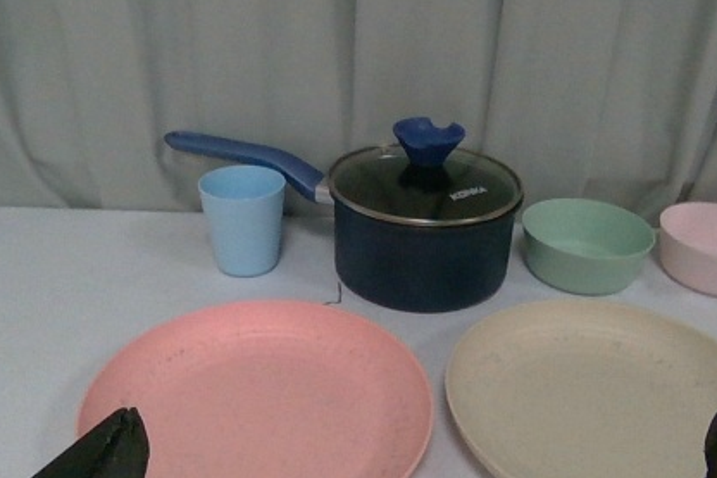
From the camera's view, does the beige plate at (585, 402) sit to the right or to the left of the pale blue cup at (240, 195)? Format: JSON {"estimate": "right"}
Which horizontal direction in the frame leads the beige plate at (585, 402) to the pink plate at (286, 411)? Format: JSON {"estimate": "left"}
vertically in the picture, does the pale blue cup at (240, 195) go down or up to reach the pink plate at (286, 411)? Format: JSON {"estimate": "down"}
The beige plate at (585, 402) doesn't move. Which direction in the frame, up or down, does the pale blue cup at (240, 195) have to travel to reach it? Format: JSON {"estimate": "down"}
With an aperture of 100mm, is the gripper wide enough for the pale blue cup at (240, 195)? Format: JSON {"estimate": true}
